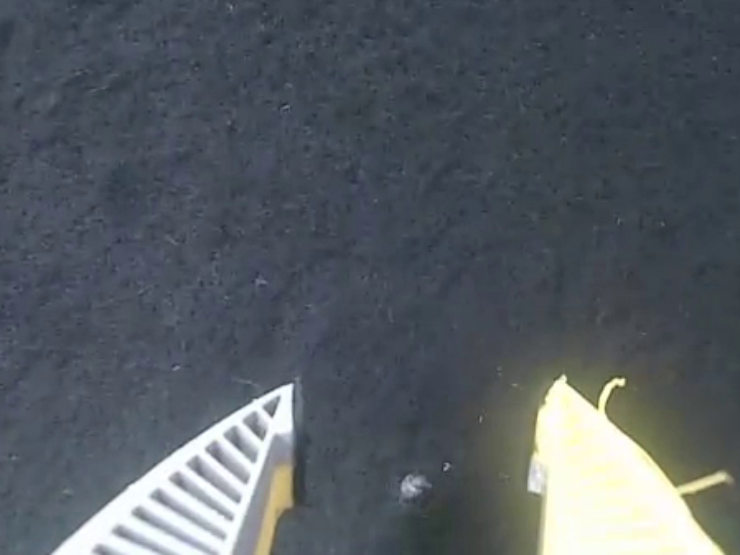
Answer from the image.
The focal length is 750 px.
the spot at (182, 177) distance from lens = 21.1 centimetres
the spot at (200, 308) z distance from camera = 19.5 centimetres
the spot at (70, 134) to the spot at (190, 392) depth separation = 3.2 centimetres
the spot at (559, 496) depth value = 9.6 centimetres
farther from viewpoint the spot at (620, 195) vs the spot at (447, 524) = the spot at (620, 195)
